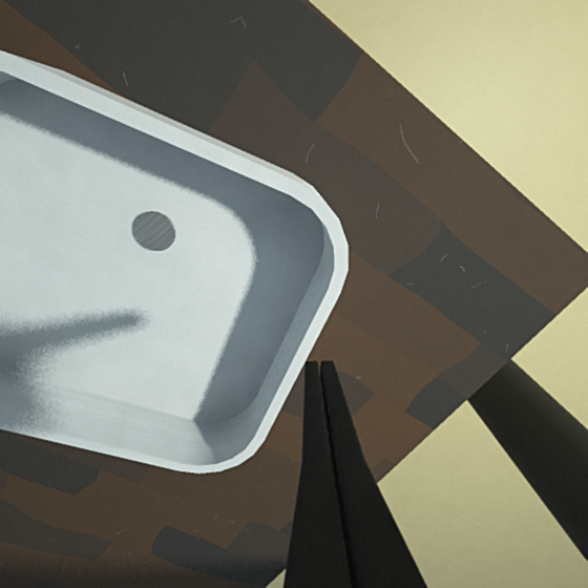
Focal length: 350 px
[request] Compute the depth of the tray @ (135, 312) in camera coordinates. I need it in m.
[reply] approx. 0.217 m
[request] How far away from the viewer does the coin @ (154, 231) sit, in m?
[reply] approx. 0.195 m
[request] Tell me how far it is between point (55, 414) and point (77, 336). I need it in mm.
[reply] approx. 49 mm
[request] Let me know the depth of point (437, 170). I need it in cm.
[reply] approx. 19.5 cm
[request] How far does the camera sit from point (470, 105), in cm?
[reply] approx. 82.8 cm
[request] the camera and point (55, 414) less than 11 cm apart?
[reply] nope
